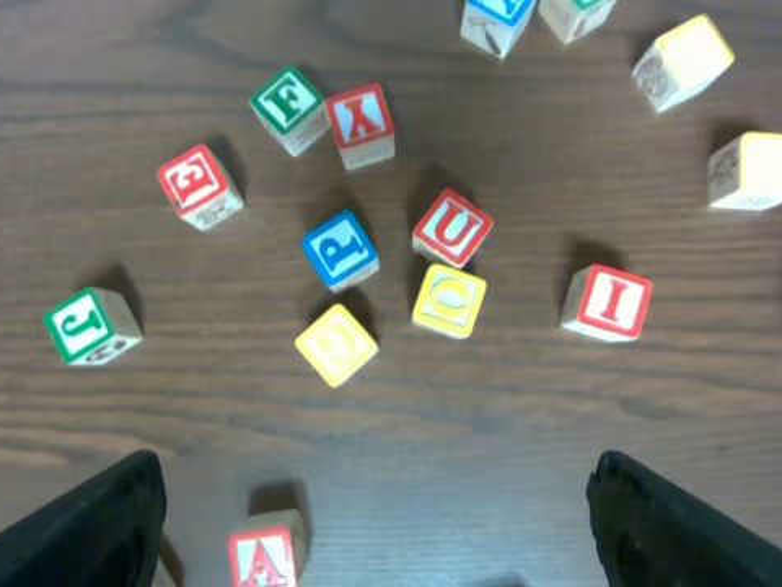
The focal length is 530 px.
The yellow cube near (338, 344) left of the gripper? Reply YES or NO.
YES
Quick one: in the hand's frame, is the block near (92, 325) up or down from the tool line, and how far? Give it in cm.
6.0 cm down
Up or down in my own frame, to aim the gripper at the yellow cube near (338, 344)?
down
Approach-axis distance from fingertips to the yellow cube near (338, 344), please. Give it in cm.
approx. 15.2 cm
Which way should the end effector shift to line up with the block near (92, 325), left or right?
left
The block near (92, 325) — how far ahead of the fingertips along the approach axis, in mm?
approx. 162 mm
